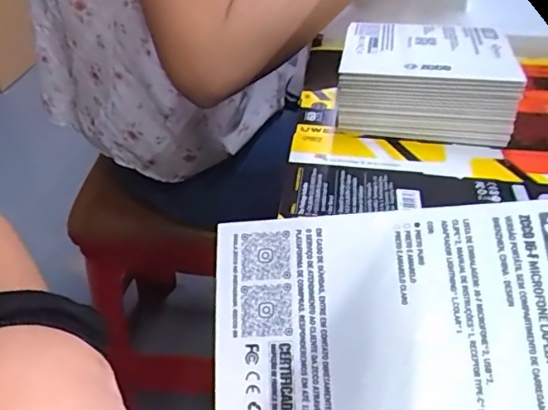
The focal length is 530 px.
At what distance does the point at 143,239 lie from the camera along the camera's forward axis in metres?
0.80

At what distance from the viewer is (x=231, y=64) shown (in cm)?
47.2

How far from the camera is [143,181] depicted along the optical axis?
2.319 feet

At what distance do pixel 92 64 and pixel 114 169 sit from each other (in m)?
0.20

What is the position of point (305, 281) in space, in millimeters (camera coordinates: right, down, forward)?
(10, 25, 171)

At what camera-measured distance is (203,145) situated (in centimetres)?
62.6

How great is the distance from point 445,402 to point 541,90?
35.9 centimetres

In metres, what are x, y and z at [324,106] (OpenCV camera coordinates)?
(0.041, -0.079, 0.423)

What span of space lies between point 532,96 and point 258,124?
353 millimetres

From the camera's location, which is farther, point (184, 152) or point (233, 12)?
point (184, 152)

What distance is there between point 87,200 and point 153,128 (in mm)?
250

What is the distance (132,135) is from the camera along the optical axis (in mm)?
625

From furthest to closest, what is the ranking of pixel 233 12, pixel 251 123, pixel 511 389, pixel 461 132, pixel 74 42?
pixel 251 123, pixel 74 42, pixel 233 12, pixel 461 132, pixel 511 389

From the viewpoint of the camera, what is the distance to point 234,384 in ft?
0.54

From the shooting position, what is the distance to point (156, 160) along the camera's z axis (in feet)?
2.11

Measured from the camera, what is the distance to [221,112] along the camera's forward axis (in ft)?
2.18

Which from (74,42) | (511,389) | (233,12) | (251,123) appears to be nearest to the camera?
(511,389)

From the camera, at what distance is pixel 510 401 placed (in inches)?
5.95

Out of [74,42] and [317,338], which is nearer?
[317,338]

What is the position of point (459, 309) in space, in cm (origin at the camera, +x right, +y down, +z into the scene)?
(5.6, 3.2, 16.0)

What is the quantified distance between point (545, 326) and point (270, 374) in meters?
0.08

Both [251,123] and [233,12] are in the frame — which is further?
[251,123]

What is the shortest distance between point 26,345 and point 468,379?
137 mm
